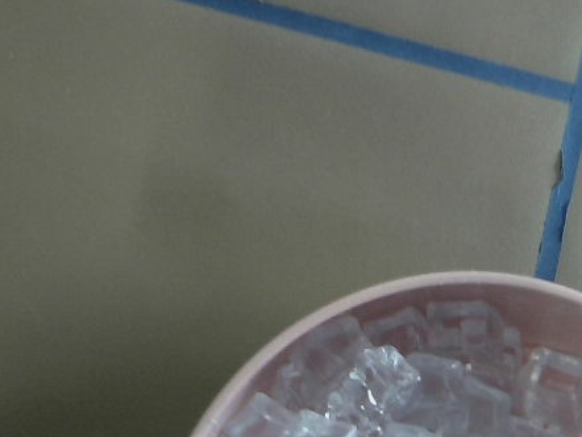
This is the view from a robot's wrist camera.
Taking pixel x=399, y=398 as the reference, how far behind it is pixel x=385, y=259 in depth? Answer in inches. Round it. Spell it out. Two inches.
Could you check which is nearer to the camera, pixel x=175, y=117 or pixel x=483, y=303? Pixel x=483, y=303.
Distance of pixel x=190, y=370 from the lens? Answer in inches. Round it. Spell it out. Eleven inches.
Depth check: which is nearer the camera, pixel x=547, y=348 or pixel x=383, y=223? Pixel x=547, y=348.
